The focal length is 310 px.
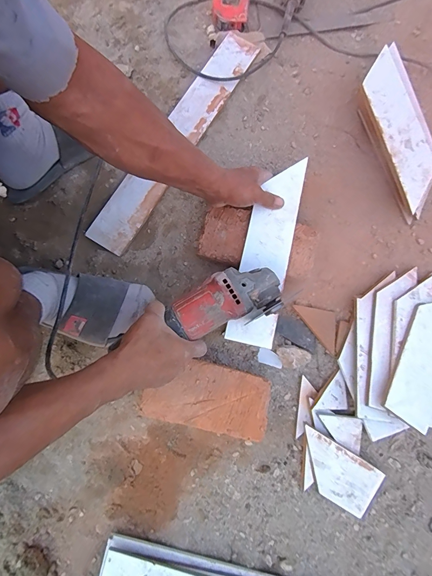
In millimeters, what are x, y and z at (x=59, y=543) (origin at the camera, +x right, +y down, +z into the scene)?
(-229, 370, 475)

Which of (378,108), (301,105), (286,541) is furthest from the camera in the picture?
(301,105)

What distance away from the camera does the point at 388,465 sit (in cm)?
49.0

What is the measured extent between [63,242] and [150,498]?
43.6 centimetres

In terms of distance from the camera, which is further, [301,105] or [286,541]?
[301,105]

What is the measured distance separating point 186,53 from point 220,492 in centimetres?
80.0

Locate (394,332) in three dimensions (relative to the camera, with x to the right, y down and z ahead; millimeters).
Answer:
(275, 67, 490)

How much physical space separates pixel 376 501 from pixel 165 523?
0.309 metres

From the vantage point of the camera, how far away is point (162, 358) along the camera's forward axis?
14.47 inches

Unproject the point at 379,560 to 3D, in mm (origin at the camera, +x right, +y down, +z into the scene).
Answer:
(227, 376, 460)

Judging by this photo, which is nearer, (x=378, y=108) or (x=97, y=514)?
(x=97, y=514)

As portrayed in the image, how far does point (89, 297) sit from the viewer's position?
0.474 meters

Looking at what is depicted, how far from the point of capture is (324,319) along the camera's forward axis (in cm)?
52.3

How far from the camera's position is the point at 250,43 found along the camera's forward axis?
611 mm

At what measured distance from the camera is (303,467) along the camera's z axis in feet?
1.593

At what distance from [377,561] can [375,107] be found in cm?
69.7

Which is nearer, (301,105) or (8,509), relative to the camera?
(8,509)

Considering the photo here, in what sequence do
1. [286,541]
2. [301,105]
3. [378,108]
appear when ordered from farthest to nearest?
[301,105]
[378,108]
[286,541]

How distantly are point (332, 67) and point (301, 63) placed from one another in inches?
2.53

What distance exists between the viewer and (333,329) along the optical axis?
522 millimetres

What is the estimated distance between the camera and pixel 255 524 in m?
0.474

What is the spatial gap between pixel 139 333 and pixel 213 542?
13.22 inches

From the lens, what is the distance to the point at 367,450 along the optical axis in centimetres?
49.4
